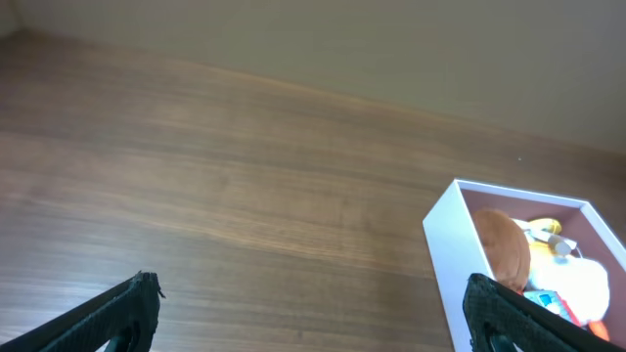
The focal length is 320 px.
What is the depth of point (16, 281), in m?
0.304
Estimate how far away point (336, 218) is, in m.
0.426
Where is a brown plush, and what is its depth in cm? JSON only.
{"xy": [501, 234], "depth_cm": 35.8}
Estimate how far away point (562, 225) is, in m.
0.433
